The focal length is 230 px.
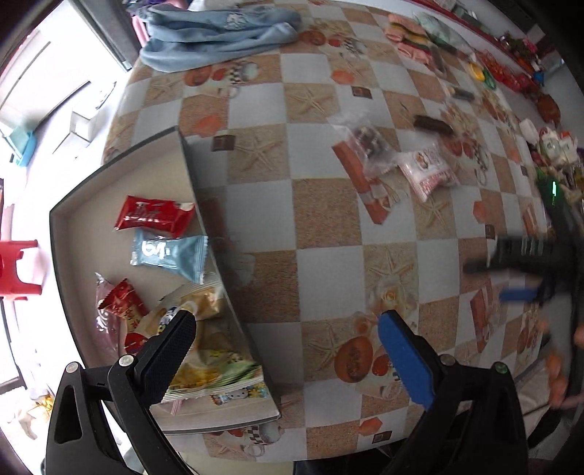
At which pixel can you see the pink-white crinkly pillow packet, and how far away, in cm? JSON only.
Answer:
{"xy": [429, 175], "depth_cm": 19.1}

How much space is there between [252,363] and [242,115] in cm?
24.0

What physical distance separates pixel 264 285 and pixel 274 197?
81 mm

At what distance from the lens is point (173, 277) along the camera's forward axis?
19.4 centimetres

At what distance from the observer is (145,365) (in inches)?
2.43

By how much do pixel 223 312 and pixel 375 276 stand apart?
0.465ft

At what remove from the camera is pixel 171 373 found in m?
0.076

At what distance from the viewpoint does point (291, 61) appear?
0.216 metres

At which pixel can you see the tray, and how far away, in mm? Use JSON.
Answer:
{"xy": [159, 170], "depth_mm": 199}

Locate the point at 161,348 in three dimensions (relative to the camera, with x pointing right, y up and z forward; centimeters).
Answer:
(-5.0, -4.0, 7.3)

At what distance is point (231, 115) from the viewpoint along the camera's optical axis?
21.0 centimetres

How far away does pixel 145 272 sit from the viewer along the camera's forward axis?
192 mm

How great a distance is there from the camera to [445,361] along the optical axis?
61 mm

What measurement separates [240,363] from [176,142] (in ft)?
0.703

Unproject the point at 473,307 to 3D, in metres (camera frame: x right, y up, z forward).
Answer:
(0.233, -0.073, 0.202)

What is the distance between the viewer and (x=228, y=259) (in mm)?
201
